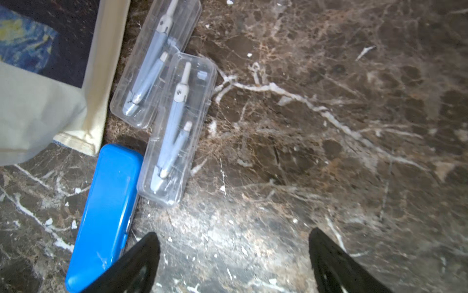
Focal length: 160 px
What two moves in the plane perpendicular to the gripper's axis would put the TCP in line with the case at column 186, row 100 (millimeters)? left by 48 mm, up by 53 mm
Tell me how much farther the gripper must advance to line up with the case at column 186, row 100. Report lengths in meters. 0.102 m
